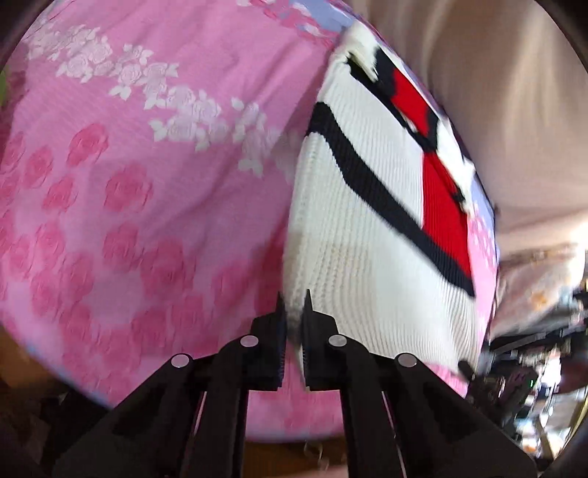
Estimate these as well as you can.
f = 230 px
> Which is the more faraway one, point column 185, row 370 or point column 179, row 145?
In terms of distance to the camera, between point column 185, row 370 and point column 179, row 145 the larger belongs to point column 179, row 145.
> please estimate depth for point column 215, row 264
From where the picture was taken, point column 215, row 264 is about 14 centimeters away.
> What depth does the camera see point column 391, row 64 at?
The camera sees point column 391, row 64 at a depth of 30 centimeters.
> how far is point column 459, row 179 from point column 185, row 370 in real life
Between point column 185, row 370 and point column 459, row 179, the distance is 57 centimeters.
> i need the depth for point column 140, row 299
Looking through the camera, point column 140, row 299 is about 11 centimeters away.
